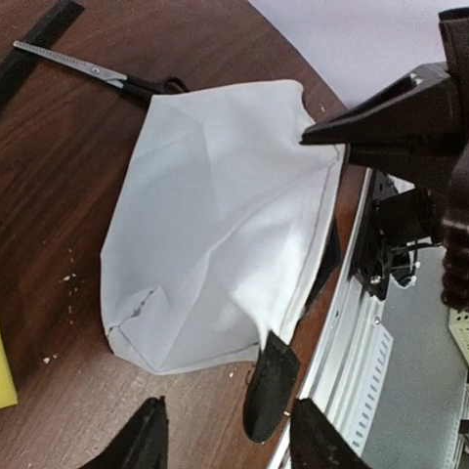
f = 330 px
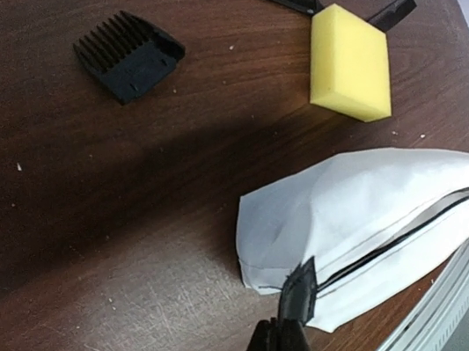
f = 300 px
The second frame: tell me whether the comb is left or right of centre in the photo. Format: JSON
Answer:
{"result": "left"}
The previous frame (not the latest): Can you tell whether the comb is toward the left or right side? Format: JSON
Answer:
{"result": "left"}
